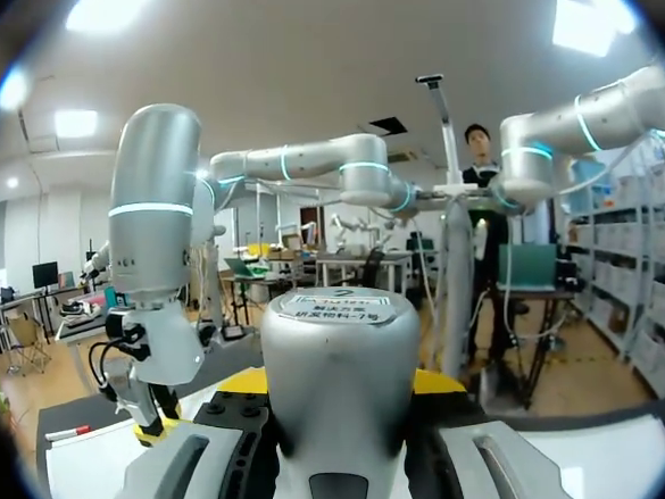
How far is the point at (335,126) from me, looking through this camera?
309.2 cm or so.
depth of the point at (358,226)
The depth is 387.6 cm.
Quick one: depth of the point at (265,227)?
The camera is 503.8 cm from the point at (265,227).
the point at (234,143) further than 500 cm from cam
Nope
